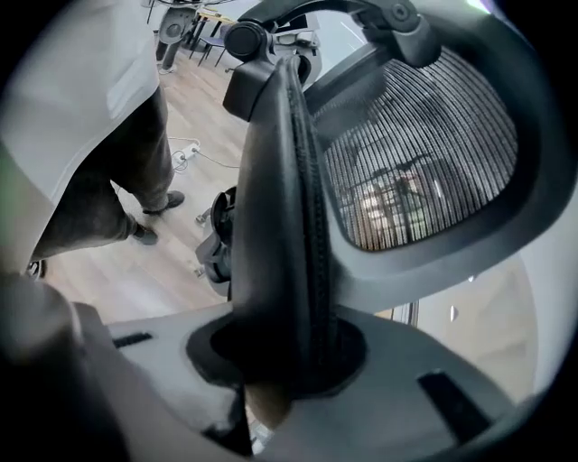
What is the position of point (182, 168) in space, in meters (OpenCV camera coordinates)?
(-0.807, -0.501, 0.900)

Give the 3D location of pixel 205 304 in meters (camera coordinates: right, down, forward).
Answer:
(-0.554, 0.535, 0.829)

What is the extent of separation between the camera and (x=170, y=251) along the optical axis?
75.9 cm

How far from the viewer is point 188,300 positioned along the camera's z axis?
2.497 ft

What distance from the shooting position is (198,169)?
3.213 ft

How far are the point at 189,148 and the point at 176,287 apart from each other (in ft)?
3.677

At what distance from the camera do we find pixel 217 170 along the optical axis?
1081mm

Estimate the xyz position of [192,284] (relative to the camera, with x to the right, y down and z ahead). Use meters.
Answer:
(-0.623, 0.379, 0.807)

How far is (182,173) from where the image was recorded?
2.937ft

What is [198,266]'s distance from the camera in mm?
860

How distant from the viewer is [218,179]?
107.0 cm

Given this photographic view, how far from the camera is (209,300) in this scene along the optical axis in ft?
2.796

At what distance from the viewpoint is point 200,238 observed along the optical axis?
912 millimetres
